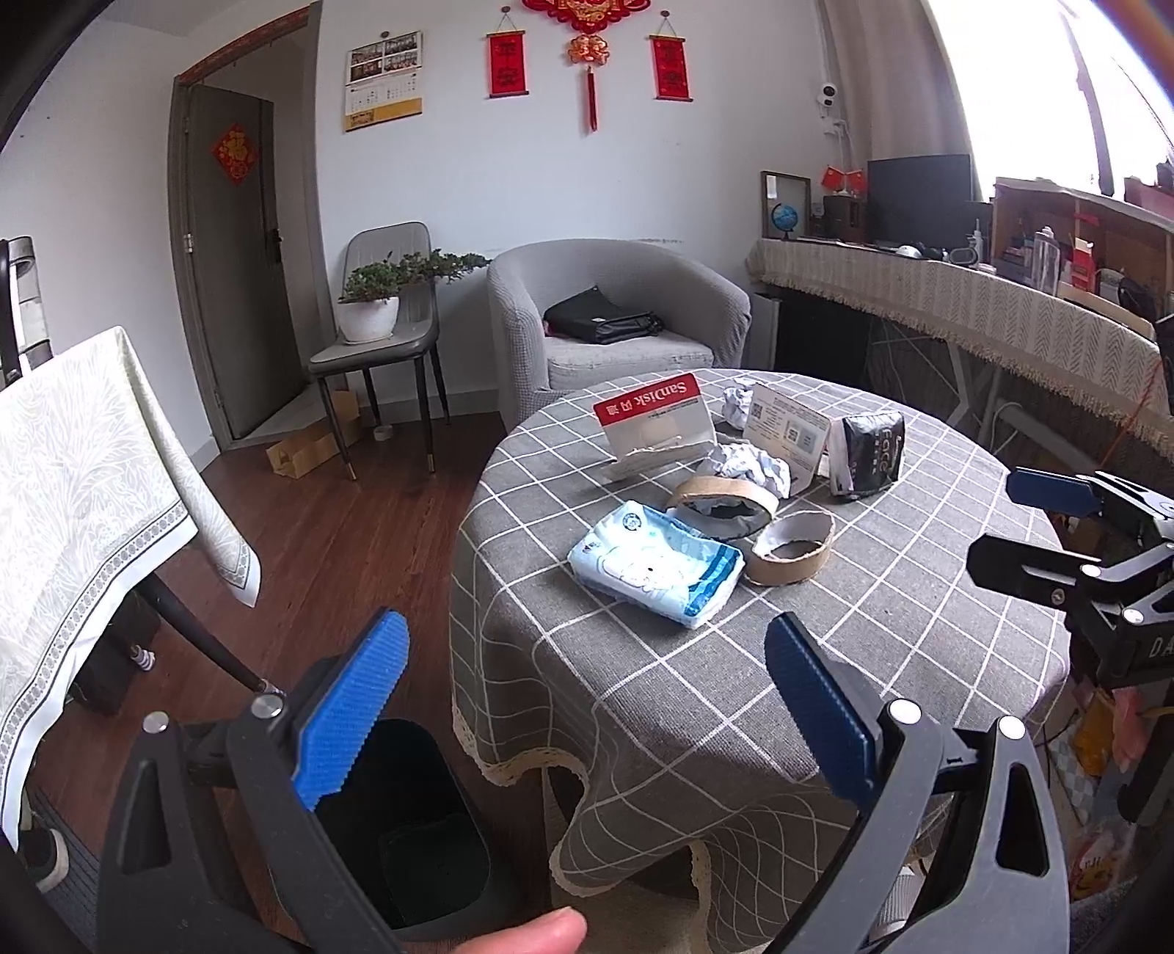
d(the black bin at (412, 823), the potted plant at (375, 301)): 135.2 cm
the red SanDisk card width: 7.4 cm
farther from camera (the black bin vs the light blue tissue pack): the black bin
the grey armchair observed depth: 115.7 cm
greater camera distance (the red SanDisk card, the potted plant): the potted plant
